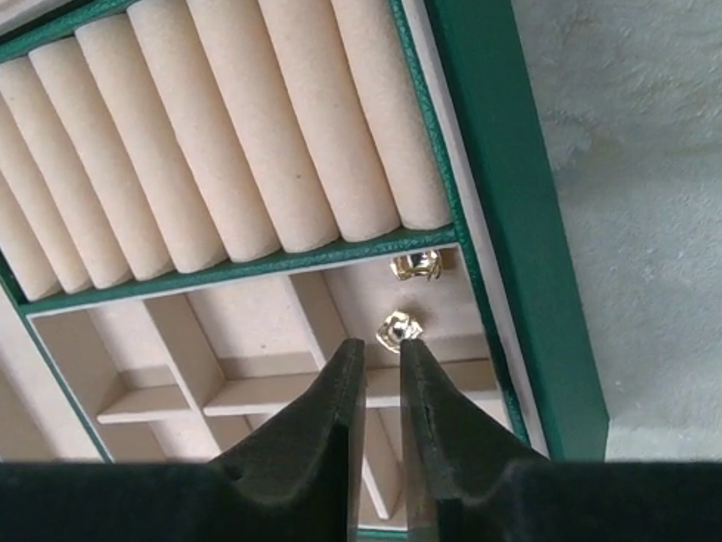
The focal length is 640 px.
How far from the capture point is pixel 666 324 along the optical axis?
0.596 feet

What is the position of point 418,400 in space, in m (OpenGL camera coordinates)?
(0.009, -0.021, -0.103)

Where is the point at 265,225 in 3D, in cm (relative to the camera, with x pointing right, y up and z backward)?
(-2.3, 1.1, -15.6)

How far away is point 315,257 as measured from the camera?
148 mm

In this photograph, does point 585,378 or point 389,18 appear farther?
point 585,378

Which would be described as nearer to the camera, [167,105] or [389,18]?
[389,18]

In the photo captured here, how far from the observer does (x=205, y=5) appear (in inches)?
5.29

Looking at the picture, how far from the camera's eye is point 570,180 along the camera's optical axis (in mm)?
175

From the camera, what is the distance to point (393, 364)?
171 millimetres

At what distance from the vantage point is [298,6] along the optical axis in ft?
0.42

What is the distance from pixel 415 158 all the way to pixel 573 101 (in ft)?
0.20

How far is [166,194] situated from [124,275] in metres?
0.03

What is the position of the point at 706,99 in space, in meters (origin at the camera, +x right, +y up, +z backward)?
(0.085, 0.042, -0.153)

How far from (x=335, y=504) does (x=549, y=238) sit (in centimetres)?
10.2

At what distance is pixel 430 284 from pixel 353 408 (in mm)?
58

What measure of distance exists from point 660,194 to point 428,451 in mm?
119

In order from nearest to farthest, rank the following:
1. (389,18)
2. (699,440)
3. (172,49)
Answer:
(389,18), (172,49), (699,440)

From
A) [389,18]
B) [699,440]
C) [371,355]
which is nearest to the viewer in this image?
[389,18]

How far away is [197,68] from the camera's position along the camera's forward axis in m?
0.14

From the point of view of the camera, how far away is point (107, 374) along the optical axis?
218 millimetres

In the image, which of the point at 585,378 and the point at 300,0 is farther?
the point at 585,378

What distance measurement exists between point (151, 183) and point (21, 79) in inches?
1.64

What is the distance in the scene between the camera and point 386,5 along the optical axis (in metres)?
0.12
